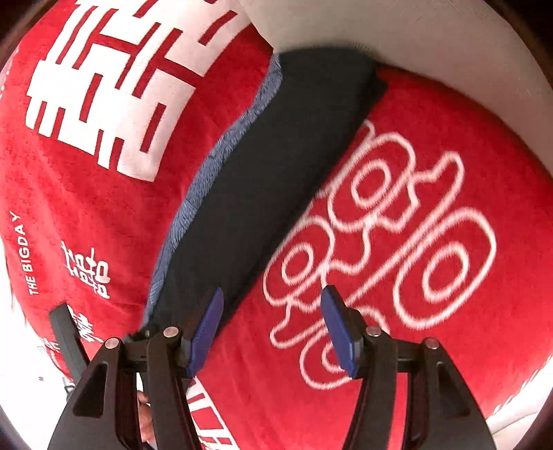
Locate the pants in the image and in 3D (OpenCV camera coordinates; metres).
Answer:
[277, 180], at (0.004, -0.040, 0.152)

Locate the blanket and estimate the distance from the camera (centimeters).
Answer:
[415,242], 9.7 centimeters

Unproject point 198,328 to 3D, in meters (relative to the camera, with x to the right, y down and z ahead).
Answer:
(-0.029, 0.037, 0.076)

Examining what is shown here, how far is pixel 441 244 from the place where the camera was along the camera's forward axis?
8.7 centimetres

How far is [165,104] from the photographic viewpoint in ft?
0.70

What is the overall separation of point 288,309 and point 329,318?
0.06 m

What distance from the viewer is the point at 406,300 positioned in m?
0.10

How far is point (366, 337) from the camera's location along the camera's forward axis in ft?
0.22

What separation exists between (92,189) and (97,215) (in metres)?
0.05

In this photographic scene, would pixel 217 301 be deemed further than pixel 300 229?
No

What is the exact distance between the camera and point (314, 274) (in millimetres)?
136

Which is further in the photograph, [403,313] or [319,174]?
[319,174]

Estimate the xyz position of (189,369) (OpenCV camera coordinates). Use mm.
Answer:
(-29, 48, 60)

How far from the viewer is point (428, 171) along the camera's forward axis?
9.5cm

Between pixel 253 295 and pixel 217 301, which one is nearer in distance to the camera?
pixel 217 301

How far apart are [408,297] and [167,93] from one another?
0.32 m

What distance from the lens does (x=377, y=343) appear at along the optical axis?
0.206 ft

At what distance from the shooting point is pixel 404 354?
59 millimetres

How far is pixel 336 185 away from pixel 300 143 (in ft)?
0.13
